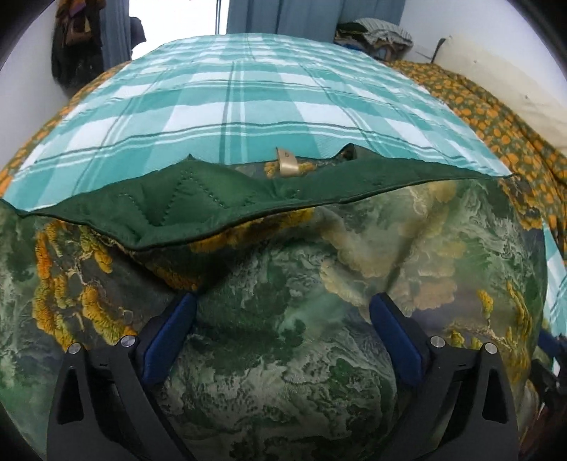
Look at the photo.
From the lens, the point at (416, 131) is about 0.292 metres away.
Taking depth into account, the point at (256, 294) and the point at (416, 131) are 0.367 metres apart.
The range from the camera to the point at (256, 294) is 0.101 metres.
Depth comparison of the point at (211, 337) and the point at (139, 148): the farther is the point at (139, 148).
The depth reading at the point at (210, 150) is 0.190 metres.
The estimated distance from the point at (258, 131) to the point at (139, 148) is 0.133 metres.
